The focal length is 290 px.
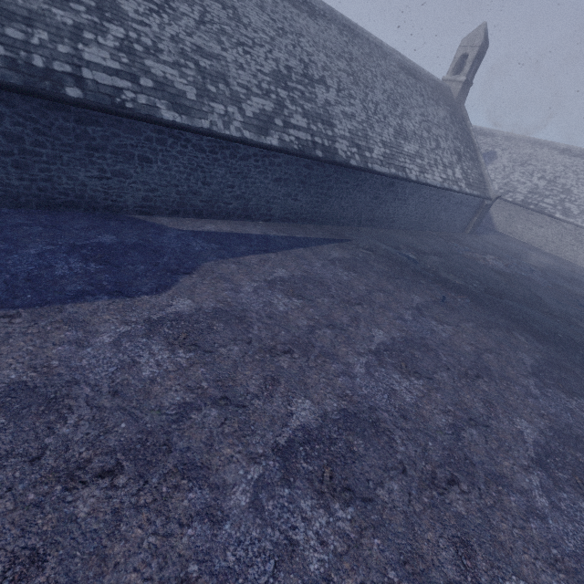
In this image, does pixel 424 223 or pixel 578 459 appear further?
pixel 424 223

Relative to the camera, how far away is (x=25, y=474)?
10.2 feet

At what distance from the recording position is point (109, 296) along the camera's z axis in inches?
228

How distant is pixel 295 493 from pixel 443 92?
26960mm

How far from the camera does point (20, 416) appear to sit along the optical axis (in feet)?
11.7

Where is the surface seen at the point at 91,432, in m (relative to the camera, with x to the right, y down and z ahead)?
(-2.49, 1.74, 3.63)

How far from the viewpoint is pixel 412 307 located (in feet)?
29.9

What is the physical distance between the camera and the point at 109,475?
3.30m

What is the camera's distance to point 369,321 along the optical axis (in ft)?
25.2

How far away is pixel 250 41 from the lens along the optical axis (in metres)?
11.1

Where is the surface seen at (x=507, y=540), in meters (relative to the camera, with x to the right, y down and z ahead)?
(2.88, 3.32, 3.90)

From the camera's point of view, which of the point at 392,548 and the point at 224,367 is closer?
the point at 392,548

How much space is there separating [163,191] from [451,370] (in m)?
9.68

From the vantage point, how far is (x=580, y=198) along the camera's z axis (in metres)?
26.1

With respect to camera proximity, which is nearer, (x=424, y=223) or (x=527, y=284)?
(x=527, y=284)

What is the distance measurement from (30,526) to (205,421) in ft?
6.27

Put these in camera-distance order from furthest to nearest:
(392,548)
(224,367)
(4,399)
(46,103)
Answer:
1. (46,103)
2. (224,367)
3. (4,399)
4. (392,548)

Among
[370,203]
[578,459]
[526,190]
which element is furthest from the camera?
[526,190]

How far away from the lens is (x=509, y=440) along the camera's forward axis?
546 cm

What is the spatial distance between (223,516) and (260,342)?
2998 millimetres

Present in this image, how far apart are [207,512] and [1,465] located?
7.37ft

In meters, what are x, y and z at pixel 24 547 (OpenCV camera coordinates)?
(-2.45, 2.33, 2.67)

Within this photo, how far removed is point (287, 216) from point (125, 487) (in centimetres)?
1104
